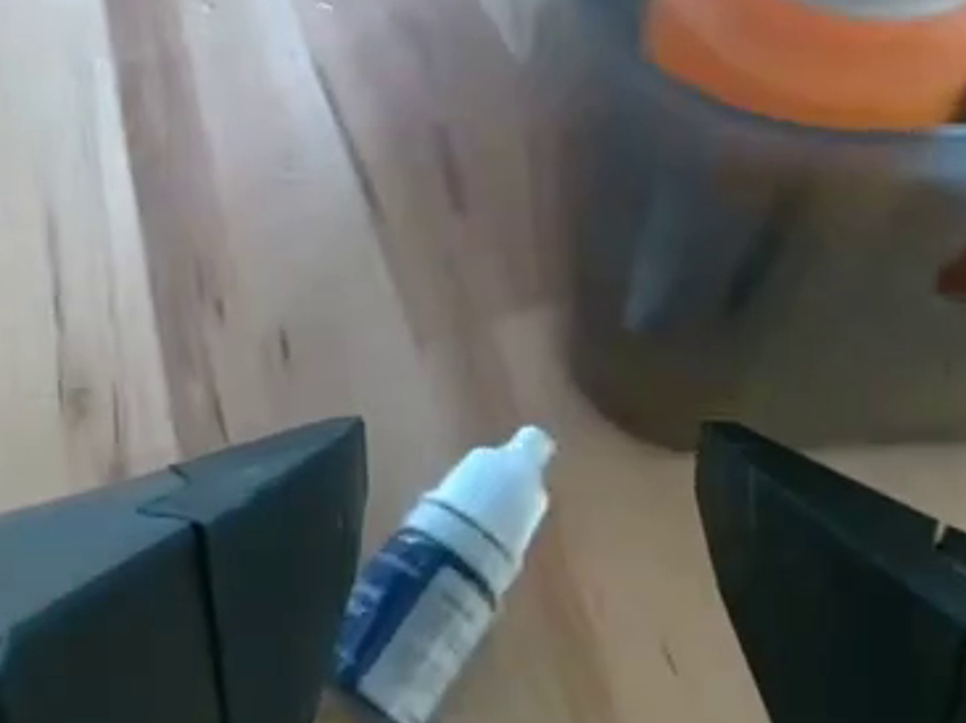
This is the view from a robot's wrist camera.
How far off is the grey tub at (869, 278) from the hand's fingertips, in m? 0.044m
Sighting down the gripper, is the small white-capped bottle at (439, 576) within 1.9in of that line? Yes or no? yes
